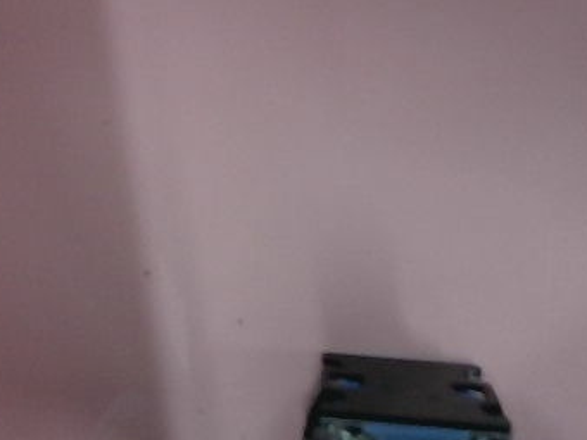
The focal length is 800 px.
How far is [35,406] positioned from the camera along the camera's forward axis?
6.45 inches

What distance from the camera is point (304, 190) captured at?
153mm

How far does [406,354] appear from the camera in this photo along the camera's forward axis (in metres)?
0.159

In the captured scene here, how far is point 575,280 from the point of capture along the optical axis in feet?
0.508

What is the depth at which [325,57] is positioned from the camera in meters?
0.148

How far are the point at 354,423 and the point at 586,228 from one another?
0.059 metres

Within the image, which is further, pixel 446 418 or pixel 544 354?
pixel 544 354

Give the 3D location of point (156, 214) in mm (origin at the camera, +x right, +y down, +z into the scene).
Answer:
(-26, -1, 155)

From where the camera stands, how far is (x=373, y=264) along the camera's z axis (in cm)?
15.6

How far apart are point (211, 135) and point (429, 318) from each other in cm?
5.5

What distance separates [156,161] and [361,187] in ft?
0.129

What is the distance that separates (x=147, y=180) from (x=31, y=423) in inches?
2.19

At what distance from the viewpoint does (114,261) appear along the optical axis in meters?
0.157

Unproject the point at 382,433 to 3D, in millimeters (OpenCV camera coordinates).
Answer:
(15, 36, 133)

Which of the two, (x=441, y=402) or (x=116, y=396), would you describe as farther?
(x=116, y=396)

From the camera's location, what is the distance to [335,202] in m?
0.153

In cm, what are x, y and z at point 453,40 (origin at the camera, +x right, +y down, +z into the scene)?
(2.9, -3.3, 14.6)

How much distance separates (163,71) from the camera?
149mm

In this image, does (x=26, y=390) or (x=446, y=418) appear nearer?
(x=446, y=418)

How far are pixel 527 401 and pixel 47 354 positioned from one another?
0.096 metres

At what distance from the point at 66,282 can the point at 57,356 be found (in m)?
0.015
